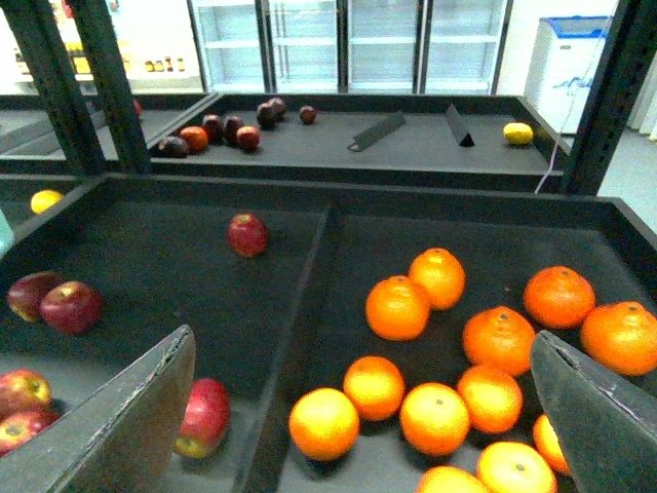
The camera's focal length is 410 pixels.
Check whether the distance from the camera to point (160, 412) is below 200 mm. Yes.
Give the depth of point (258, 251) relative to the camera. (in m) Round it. Roughly 0.83 m.
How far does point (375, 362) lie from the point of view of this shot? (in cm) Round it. Roughly 54 cm.
